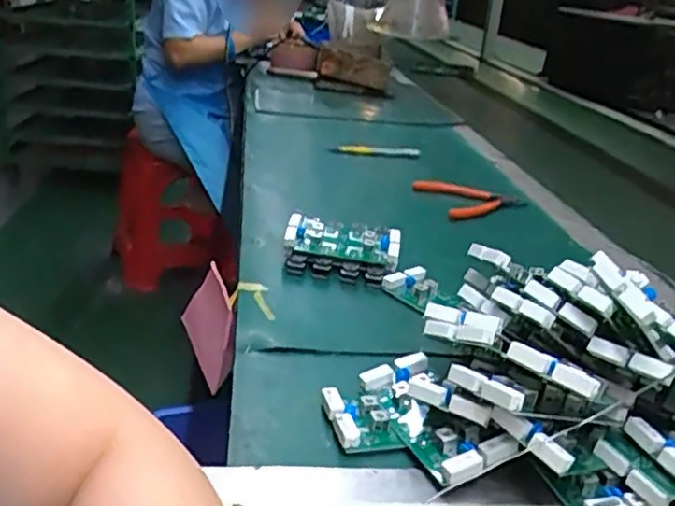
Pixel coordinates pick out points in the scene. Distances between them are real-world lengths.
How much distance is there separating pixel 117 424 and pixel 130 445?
12 mm

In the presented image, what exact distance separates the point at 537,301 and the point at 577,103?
1.93 m

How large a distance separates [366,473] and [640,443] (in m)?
0.16

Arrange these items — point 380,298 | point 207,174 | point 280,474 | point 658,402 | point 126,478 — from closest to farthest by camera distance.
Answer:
point 126,478 → point 280,474 → point 658,402 → point 380,298 → point 207,174

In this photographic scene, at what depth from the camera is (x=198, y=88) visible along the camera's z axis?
2.06 meters

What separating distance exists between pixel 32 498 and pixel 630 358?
12.62 inches

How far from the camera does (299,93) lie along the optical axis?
167.2cm

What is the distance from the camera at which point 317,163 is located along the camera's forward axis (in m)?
1.04

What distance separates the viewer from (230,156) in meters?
1.85

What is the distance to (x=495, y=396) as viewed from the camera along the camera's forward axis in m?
0.36

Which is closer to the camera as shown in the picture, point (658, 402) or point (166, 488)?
point (166, 488)

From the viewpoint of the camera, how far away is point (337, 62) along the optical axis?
1.57 m

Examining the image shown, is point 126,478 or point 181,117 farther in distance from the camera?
point 181,117

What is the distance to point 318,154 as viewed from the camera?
105.0 centimetres

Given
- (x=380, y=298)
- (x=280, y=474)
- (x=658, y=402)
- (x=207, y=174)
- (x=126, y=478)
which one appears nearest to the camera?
(x=126, y=478)

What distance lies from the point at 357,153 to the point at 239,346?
2.043 ft

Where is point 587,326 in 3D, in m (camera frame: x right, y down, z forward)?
(0.155, 0.045, 0.408)

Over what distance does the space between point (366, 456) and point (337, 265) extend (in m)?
0.26

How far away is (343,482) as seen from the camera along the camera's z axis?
37.8 cm

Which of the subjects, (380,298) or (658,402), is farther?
(380,298)

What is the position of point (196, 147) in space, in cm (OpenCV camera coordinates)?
(-39.8, -30.0, 187.1)

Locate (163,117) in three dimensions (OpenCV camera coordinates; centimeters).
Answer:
(-50.8, -39.6, 192.4)

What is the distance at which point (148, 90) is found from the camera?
194.9 centimetres
